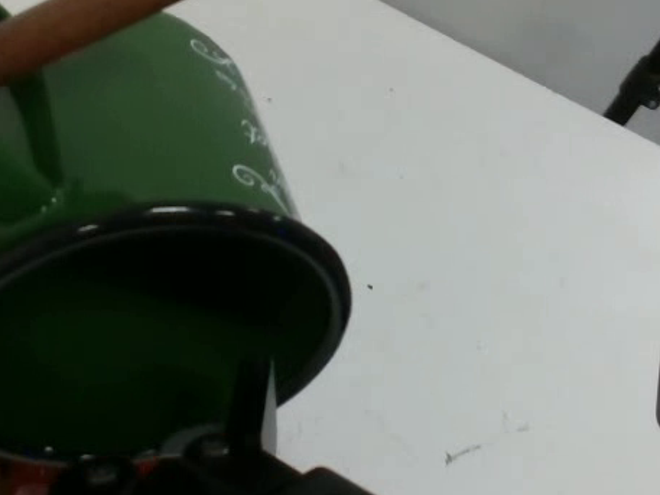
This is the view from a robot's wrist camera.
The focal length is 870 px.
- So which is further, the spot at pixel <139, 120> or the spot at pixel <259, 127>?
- the spot at pixel <259, 127>
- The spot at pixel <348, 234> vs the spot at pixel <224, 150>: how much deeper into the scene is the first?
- 310 millimeters
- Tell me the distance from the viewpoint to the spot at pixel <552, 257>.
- 513 millimeters
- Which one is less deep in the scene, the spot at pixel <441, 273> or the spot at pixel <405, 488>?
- the spot at pixel <405, 488>
